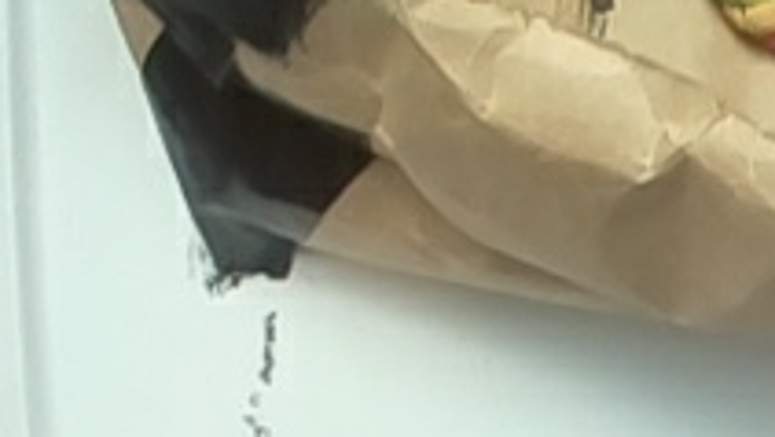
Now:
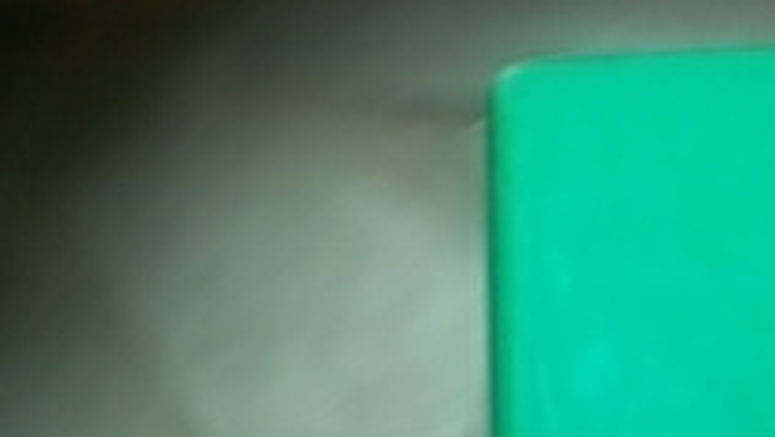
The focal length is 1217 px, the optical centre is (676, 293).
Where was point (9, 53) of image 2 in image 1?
out of view
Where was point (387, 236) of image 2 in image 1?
out of view
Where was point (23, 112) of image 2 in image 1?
out of view
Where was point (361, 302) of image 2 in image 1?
out of view
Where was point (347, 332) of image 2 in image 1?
out of view
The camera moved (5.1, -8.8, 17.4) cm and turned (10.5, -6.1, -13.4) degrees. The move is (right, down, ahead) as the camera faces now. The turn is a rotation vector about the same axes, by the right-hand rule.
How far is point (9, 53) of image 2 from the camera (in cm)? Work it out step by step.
Match in image 1: out of view, so can't triangulate
Depth by eye ≈ 15.9 cm
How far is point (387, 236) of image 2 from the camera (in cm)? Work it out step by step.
Match in image 1: out of view, so can't triangulate
Depth by eye ≈ 15.0 cm
